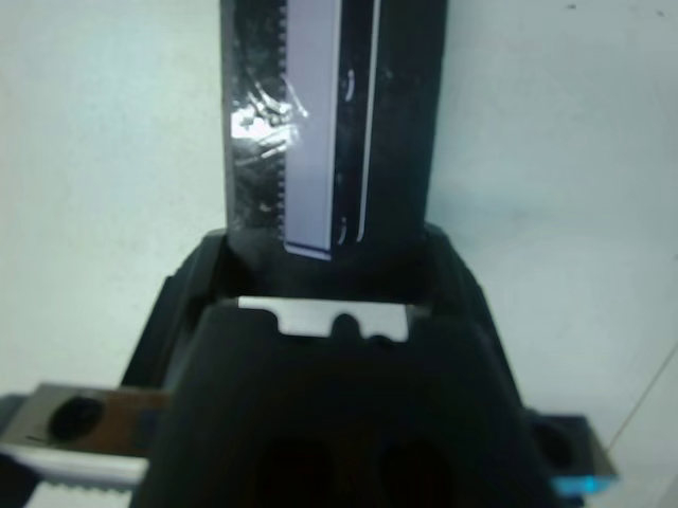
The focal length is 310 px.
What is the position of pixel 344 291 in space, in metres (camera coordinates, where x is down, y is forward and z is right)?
(0.011, 0.098, 0.007)

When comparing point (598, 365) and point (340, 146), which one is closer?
point (340, 146)

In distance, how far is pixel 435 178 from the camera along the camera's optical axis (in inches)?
5.14

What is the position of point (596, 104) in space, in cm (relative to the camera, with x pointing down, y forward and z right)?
(-6.1, 12.2, 11.0)

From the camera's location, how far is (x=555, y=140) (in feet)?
0.41

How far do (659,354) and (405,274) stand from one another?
0.17 metres

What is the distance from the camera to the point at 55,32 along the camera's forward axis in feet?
0.38

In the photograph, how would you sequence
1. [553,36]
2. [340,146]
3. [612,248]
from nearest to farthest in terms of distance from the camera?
[340,146]
[553,36]
[612,248]

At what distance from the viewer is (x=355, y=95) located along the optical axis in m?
0.08

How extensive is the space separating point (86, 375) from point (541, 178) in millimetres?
235

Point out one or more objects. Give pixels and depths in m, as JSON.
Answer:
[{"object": "lid", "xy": [319, 118], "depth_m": 0.086}]

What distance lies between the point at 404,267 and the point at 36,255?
162 mm

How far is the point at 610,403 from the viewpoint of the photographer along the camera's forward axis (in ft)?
0.54

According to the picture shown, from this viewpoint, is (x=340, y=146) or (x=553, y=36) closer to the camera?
(x=340, y=146)

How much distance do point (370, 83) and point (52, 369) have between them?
0.20 metres

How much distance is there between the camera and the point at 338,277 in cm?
9.7

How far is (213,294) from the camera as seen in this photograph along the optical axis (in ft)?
0.27

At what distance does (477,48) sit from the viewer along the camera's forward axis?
11.7cm
